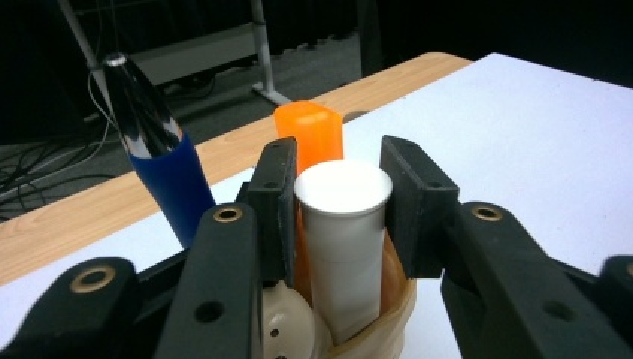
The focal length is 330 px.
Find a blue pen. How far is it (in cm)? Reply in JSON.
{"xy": [161, 151], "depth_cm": 6.2}
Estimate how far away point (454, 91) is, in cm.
38.0
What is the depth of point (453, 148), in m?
0.30
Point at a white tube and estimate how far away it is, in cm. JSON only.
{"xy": [344, 186], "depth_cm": 8.4}
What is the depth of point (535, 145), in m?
0.29
